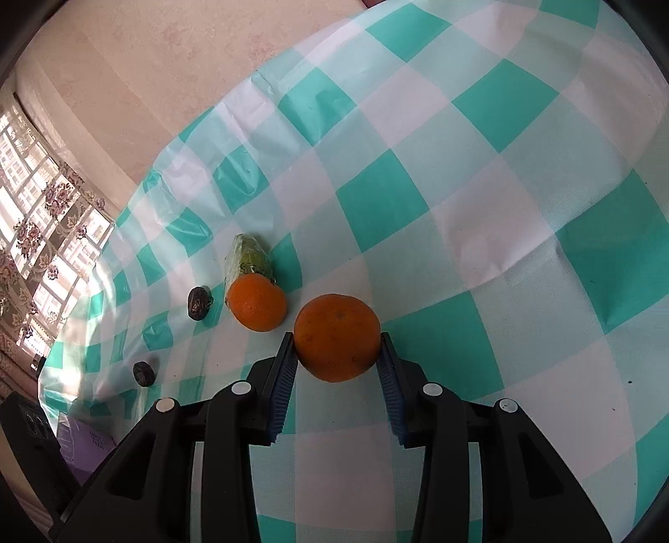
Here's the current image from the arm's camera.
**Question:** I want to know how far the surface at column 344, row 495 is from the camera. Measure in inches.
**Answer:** 3.6 inches

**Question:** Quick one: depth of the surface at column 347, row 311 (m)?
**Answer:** 0.108 meters

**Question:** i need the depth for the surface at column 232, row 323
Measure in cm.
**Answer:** 22.7 centimeters

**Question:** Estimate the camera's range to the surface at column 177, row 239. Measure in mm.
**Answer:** 291 millimeters

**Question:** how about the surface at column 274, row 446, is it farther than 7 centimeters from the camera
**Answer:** yes

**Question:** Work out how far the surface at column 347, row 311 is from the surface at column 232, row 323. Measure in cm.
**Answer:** 16.0 centimeters

